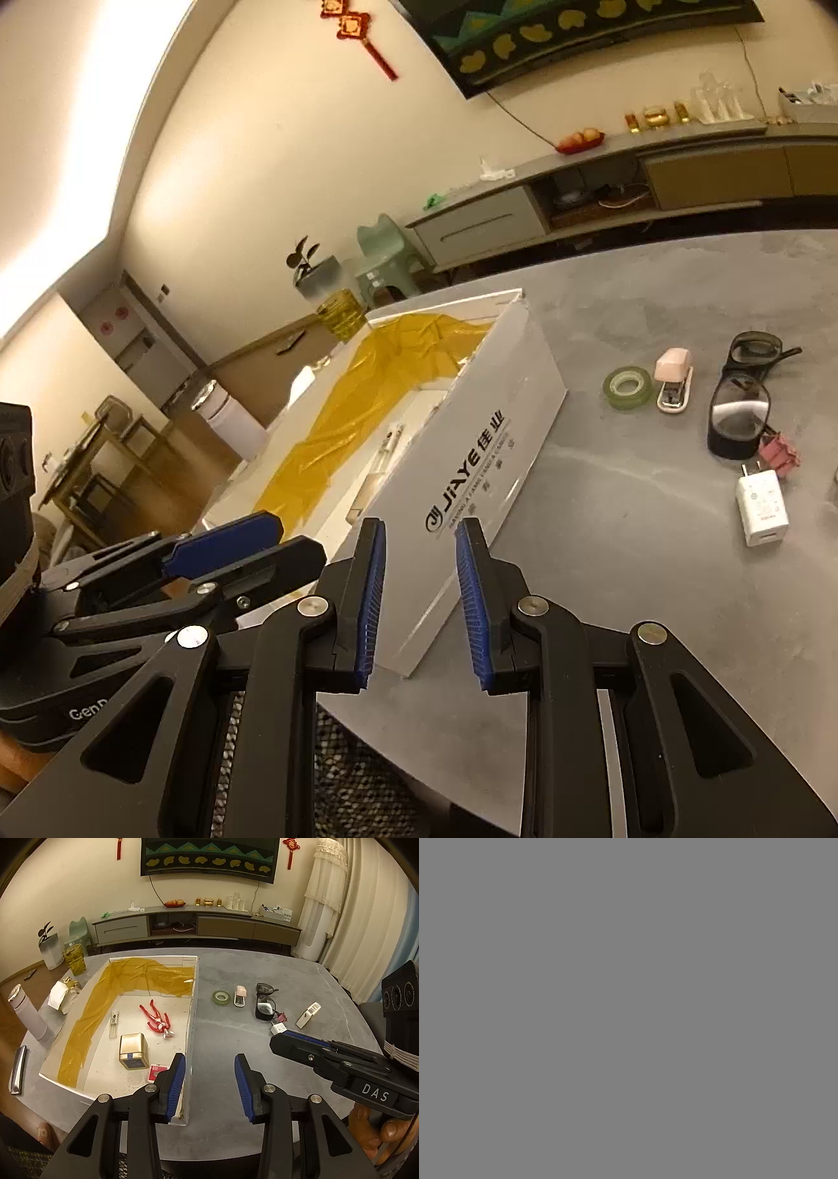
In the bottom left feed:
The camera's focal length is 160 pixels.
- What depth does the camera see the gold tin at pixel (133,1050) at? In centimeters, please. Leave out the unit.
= 25.0
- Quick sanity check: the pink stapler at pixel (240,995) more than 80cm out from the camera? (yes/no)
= No.
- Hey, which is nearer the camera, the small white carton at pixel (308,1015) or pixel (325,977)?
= small white carton at pixel (308,1015)
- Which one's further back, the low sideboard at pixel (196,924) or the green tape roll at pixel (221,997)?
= low sideboard
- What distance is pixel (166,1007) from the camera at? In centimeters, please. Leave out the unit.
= 39.0
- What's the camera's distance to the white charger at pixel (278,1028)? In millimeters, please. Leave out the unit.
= 344
